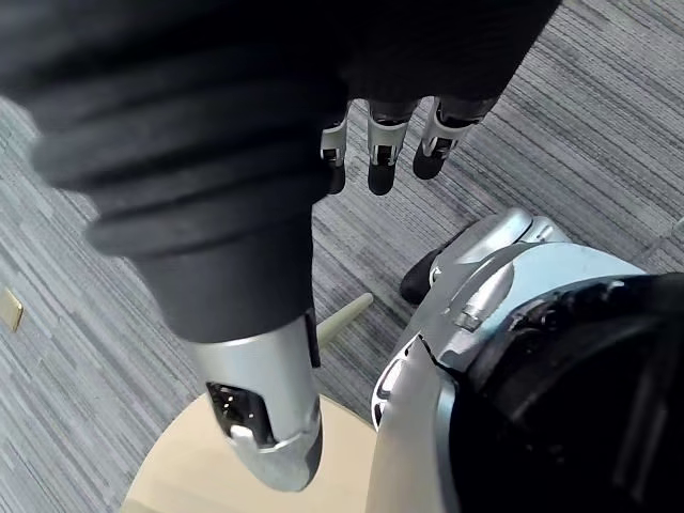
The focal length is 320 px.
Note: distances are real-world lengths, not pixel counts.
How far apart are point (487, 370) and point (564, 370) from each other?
0.068 feet

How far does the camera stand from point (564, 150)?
54.4 cm

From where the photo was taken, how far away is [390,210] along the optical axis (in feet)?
2.071

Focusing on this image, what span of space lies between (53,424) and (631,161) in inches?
61.39

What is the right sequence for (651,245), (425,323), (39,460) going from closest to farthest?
1. (425,323)
2. (651,245)
3. (39,460)

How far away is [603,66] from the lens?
0.521 metres

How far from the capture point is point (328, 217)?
2.205ft

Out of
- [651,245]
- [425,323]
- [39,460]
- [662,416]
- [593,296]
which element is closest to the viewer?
[662,416]

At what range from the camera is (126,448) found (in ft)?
2.907

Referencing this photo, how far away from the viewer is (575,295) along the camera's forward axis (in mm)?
99

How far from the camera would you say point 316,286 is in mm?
694

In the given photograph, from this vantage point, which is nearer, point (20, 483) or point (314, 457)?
point (314, 457)

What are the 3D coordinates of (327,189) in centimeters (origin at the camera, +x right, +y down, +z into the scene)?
(-0.1, -1.5, 6.1)

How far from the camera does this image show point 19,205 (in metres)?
0.986

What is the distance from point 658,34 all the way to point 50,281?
1.477 m

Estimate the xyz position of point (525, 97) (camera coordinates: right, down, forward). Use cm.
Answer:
(32.7, -28.9, 55.4)

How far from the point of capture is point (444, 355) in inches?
4.39

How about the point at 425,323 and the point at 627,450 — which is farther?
the point at 425,323

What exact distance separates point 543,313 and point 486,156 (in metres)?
0.556

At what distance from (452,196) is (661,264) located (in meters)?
0.339

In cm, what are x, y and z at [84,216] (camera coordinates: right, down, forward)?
(-67.6, -13.9, 88.9)

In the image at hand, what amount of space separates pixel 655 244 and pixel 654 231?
0.021 meters

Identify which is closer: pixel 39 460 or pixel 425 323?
pixel 425 323
